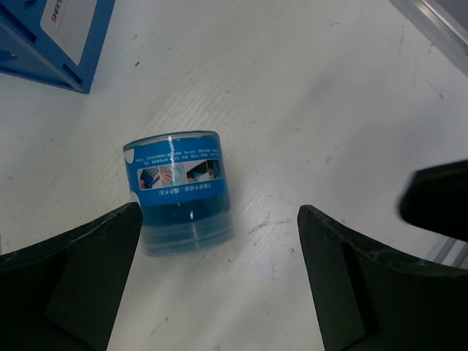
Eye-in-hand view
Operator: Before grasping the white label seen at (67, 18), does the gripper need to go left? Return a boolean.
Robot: true
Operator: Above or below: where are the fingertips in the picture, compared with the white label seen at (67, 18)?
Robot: below
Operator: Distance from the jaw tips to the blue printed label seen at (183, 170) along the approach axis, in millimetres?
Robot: 26
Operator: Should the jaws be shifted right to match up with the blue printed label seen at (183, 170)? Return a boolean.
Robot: false
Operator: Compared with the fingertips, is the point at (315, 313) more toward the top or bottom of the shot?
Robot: bottom
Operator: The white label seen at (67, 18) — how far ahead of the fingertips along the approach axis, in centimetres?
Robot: 8.9
